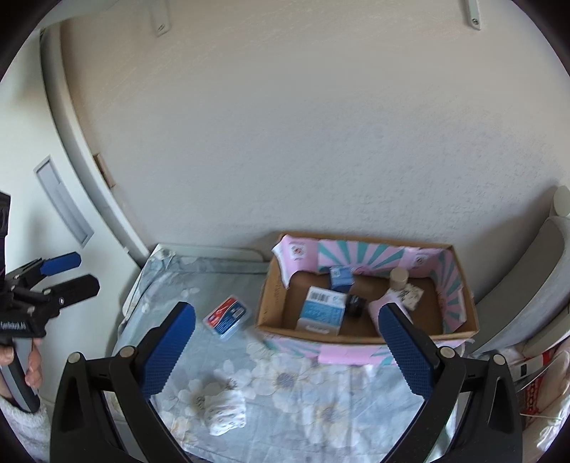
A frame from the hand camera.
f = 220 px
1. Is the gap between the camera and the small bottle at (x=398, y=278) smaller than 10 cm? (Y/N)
N.
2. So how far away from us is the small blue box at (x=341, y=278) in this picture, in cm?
It's about 34.4 cm away.
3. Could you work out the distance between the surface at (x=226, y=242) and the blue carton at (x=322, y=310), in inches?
approx 8.3 in
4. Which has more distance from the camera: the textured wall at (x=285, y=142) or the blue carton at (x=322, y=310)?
My answer is the blue carton.
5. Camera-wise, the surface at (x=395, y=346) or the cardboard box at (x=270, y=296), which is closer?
The closer one is the surface at (x=395, y=346).
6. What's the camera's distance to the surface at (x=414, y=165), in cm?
Maybe 23.2 cm.
